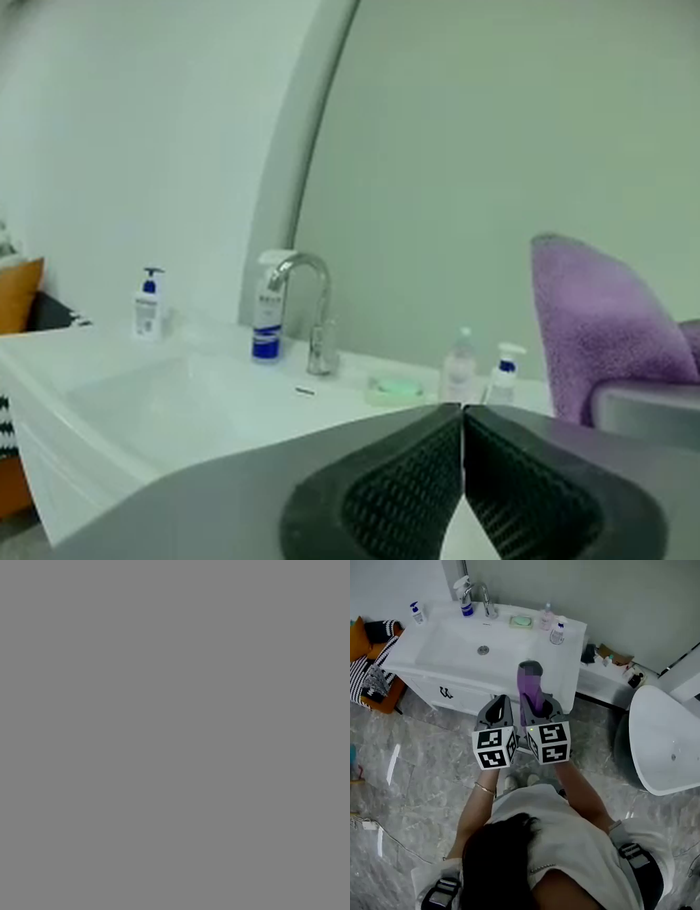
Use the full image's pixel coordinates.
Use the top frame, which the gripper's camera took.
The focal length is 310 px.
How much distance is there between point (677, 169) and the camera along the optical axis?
0.591 metres

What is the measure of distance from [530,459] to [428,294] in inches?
32.26

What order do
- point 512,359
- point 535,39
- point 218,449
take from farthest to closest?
point 535,39
point 218,449
point 512,359

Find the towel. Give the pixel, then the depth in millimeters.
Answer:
(613, 324), 92 millimeters

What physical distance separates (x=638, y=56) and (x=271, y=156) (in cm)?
122.2

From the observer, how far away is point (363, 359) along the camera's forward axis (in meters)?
0.739

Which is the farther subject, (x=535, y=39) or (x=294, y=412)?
(x=535, y=39)

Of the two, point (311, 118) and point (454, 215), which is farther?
point (311, 118)

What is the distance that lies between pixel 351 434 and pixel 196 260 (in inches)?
36.06

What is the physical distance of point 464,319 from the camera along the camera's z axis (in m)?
0.833

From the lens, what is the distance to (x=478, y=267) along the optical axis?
81.4cm

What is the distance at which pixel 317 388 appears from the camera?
0.657 metres

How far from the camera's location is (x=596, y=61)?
656 millimetres

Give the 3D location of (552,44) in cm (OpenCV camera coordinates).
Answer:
(58.9, -75.9, 70.2)

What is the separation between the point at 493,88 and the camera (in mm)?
775

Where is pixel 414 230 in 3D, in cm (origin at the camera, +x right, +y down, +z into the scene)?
(17.4, -14.1, 86.8)

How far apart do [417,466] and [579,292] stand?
9.5 cm

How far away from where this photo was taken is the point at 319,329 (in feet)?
2.217
